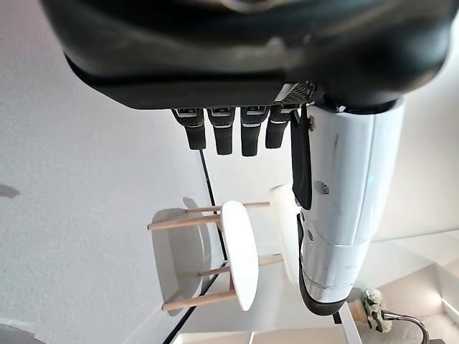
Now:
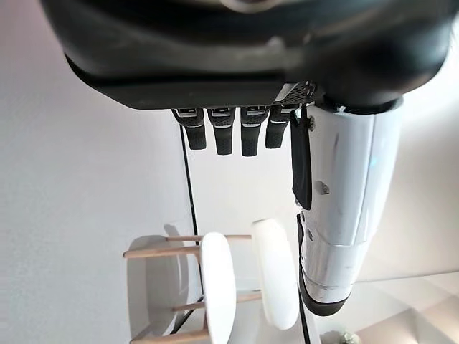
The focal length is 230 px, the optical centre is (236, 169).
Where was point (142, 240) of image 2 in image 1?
[163, 213]
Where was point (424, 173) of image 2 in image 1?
[450, 126]
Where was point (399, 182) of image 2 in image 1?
[422, 138]
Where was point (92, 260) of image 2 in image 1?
[118, 233]
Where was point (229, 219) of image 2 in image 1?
[246, 189]
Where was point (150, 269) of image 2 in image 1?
[174, 240]
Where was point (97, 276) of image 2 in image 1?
[125, 247]
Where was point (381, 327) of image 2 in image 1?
[402, 283]
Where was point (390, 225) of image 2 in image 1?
[412, 183]
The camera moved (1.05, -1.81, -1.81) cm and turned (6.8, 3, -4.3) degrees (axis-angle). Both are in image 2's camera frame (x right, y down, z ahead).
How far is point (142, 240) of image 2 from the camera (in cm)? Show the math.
Same point in image 1: (163, 213)
Lens distortion: small
With the camera's turn undone = (163, 213) rotated by (-6.8, -3, 4.3) degrees = (143, 237)
Disparity in y = 237 - 240 = -3 px, too small to triangulate
Estimated depth ≈ 97.4 cm
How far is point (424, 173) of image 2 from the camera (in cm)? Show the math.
Same point in image 1: (450, 126)
Lens distortion: small
With the camera's turn undone = (450, 126) rotated by (-6.8, -3, 4.3) degrees = (428, 170)
Disparity in x = 428 - 424 = 4 px, too small to triangulate
Estimated depth ≈ 122.0 cm
